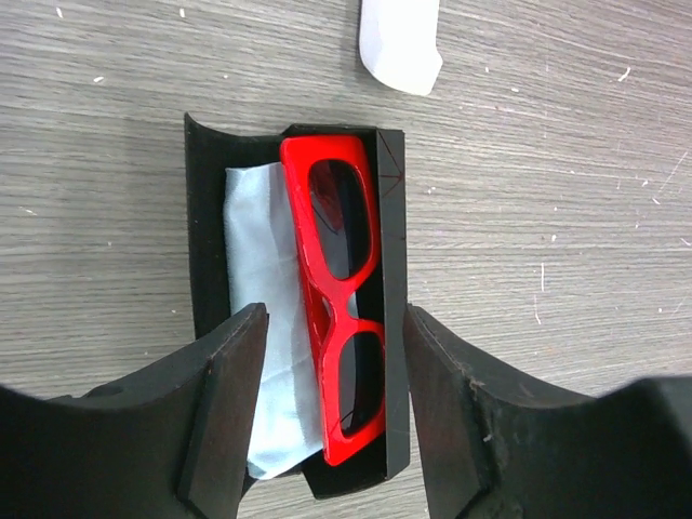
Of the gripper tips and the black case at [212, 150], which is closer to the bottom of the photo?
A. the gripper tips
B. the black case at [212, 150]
A. the gripper tips

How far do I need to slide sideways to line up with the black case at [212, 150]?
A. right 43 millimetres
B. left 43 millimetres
B. left 43 millimetres

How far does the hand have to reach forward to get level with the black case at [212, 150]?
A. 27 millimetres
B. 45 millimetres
B. 45 millimetres

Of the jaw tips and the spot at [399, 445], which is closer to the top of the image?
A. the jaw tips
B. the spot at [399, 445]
A. the jaw tips

